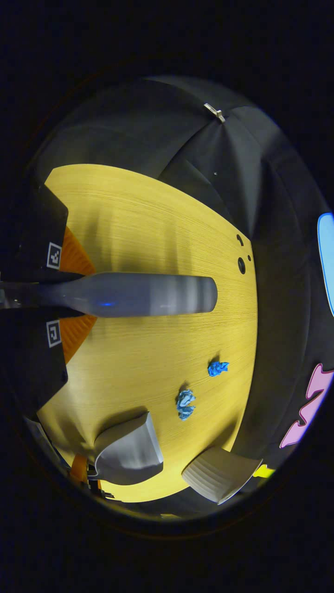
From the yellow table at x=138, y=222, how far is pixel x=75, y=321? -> 7.5 inches
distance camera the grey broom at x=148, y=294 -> 4.4 inches
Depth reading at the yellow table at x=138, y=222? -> 8.6 inches
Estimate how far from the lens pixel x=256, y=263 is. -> 16.7 inches
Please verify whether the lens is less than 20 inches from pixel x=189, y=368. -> yes
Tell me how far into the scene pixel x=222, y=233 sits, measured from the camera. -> 13.6 inches
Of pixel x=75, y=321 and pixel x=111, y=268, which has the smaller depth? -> pixel x=75, y=321
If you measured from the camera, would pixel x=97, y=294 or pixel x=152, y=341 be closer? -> pixel x=97, y=294
